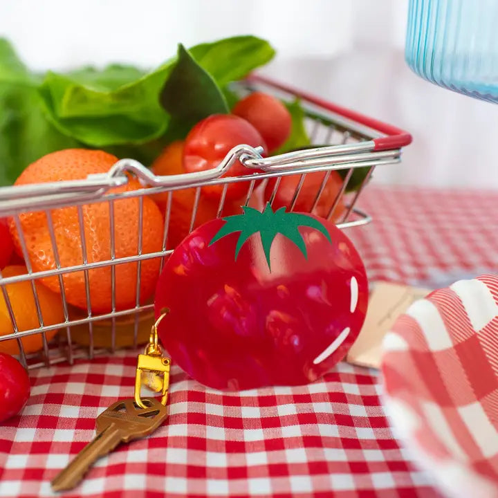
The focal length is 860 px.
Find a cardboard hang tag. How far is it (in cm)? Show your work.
Position in the image: (381, 320)
Edge pixels: (355, 364), (403, 285)
Size in the image = sqrt((403 - 355)**2 + (364 - 285)**2) = 92 px
True size ~ 4.0 cm
Distance = focal length * true size / size in the image = 860 * 4.0 / 92 = 37.4 cm
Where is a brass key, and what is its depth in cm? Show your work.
Position in the image: (111, 435)
Edge pixels: (52, 486), (157, 400)
Size in the image = sqrt((157 - 52)**2 + (486 - 400)**2) = 136 px
True size ~ 4.7 cm
Distance = focal length * true size / size in the image = 860 * 4.7 / 136 = 29.7 cm
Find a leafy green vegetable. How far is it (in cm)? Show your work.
Position in the image: (139, 94)
Edge pixels: (52, 121), (272, 50)
Size in the image = sqrt((272 - 52)**2 + (121 - 50)**2) = 231 px
True size ~ 9.7 cm
Distance = focal length * true size / size in the image = 860 * 9.7 / 231 = 36.1 cm
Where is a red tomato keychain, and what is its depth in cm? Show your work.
Position in the image: (261, 299)
Edge pixels: (161, 322), (364, 277)
Size in the image = sqrt((364 - 161)**2 + (322 - 277)**2) = 208 px
True size ~ 7.5 cm
Distance = focal length * true size / size in the image = 860 * 7.5 / 208 = 31.0 cm
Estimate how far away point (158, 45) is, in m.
0.489
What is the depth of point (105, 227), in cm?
30.6
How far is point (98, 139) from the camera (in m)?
0.361
